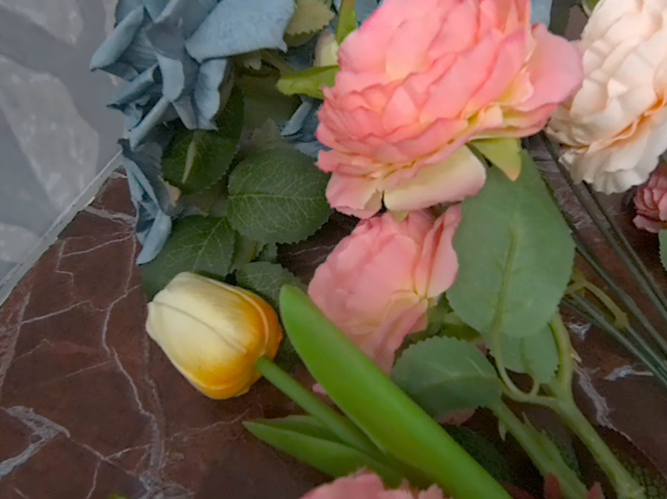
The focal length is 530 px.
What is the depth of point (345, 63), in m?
0.131
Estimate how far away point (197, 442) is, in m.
0.183
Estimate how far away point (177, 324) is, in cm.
16.3
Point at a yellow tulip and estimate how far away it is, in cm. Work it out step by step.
Location: (211, 325)
Endpoints: (169, 283), (259, 373)
Apparent size = √((259 - 169)² + (373 - 283)²) = 127 px
Actual size ≈ 4.0 cm
Distance from the camera = focal length · actual size / apparent size = 530 · 4.0 / 127 = 16.7 cm
